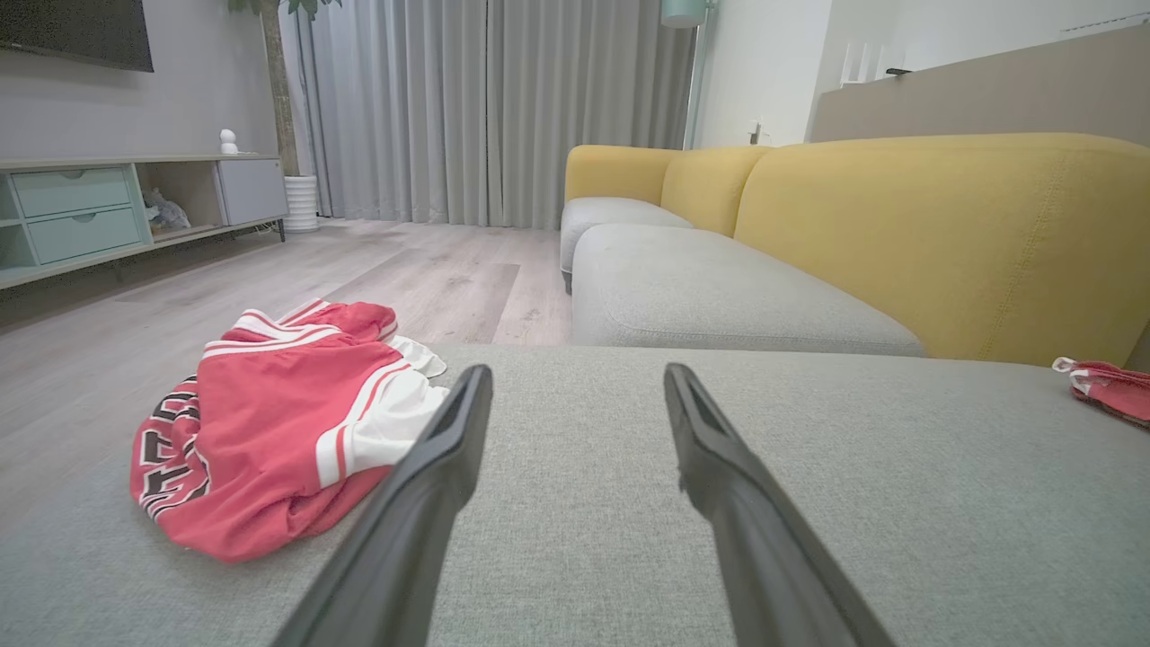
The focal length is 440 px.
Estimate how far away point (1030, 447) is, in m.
0.34
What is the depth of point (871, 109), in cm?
138.8
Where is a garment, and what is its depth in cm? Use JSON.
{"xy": [269, 422], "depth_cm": 26.5}
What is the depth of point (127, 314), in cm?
144.2
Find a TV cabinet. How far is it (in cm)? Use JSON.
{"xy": [109, 206], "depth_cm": 151.8}
